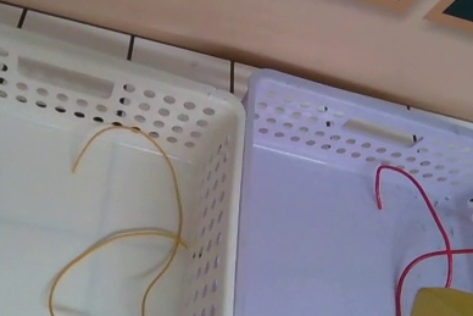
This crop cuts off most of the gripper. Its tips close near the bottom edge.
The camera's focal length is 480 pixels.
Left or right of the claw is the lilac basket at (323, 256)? right
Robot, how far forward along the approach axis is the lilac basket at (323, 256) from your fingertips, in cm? 23.5 centimeters
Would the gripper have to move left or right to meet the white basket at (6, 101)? left
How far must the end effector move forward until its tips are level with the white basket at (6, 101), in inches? 10.5 inches
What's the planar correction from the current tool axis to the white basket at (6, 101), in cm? left by 13.2 centimeters, down by 6.7 centimeters
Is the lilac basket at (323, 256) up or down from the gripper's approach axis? down
